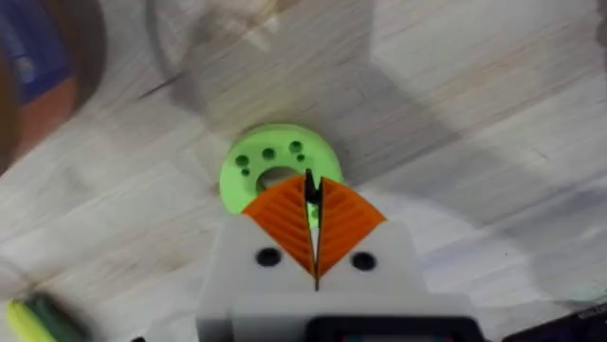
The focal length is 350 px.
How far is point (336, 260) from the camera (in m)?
0.12
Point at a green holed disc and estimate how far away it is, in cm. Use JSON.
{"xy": [281, 145], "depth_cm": 23.2}
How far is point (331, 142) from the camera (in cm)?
25.5
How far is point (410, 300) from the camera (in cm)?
10.0
